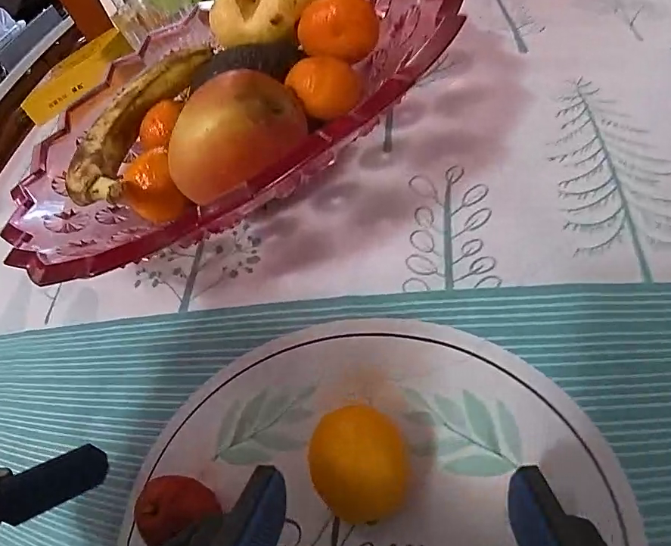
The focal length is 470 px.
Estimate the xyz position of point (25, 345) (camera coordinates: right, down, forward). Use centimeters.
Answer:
(-21.6, 3.8, 26.4)

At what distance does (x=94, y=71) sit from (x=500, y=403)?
23.20 inches

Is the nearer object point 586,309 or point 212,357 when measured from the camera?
point 586,309

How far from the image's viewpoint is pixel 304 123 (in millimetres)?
219

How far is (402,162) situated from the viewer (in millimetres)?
228

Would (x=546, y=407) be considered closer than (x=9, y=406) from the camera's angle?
Yes

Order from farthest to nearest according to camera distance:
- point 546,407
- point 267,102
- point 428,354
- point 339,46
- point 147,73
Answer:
1. point 147,73
2. point 339,46
3. point 267,102
4. point 428,354
5. point 546,407

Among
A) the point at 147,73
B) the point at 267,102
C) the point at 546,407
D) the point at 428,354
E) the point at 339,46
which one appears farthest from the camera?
the point at 147,73

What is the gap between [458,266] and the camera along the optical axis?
0.597 feet

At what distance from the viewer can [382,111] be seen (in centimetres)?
14.8

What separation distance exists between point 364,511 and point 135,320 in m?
0.164

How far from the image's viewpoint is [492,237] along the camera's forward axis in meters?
0.185

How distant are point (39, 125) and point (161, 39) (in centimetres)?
38.3

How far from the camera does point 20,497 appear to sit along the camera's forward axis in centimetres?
12.9

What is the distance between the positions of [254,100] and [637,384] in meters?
0.190

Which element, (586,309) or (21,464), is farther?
(21,464)

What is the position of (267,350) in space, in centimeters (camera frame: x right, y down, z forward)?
(-2.9, 3.2, 19.0)

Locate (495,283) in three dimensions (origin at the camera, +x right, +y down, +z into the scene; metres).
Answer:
(0.062, 0.003, 0.172)

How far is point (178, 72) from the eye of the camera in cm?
27.6

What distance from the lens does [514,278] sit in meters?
0.171

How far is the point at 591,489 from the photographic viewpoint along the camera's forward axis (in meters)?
0.118

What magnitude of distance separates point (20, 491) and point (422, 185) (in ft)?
0.711

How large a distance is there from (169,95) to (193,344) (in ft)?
0.574
